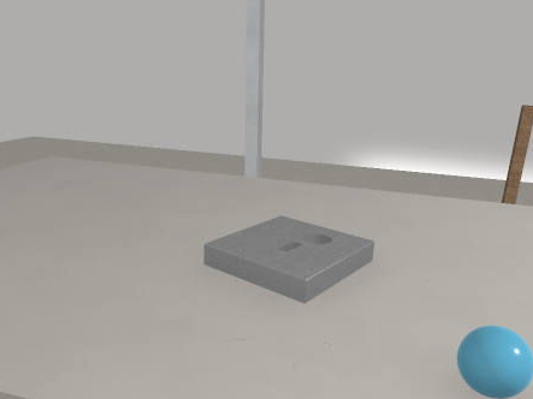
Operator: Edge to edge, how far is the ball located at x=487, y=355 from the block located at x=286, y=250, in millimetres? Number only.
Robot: 120
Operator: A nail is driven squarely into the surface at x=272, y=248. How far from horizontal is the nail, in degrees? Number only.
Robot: 90
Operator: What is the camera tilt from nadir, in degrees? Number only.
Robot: 74
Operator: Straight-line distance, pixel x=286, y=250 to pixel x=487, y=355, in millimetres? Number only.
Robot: 209
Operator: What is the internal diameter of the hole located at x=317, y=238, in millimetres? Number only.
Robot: 26
